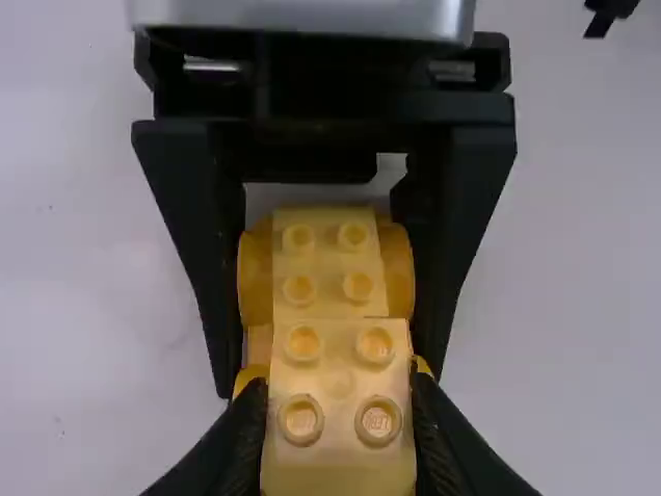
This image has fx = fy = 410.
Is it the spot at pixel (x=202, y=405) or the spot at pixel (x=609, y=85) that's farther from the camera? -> the spot at pixel (x=609, y=85)
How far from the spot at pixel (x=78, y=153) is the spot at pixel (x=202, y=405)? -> Straight line: 13.6 cm.
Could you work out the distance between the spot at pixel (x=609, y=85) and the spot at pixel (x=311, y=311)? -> I'd say 22.6 cm.
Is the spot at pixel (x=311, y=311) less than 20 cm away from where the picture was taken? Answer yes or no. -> yes
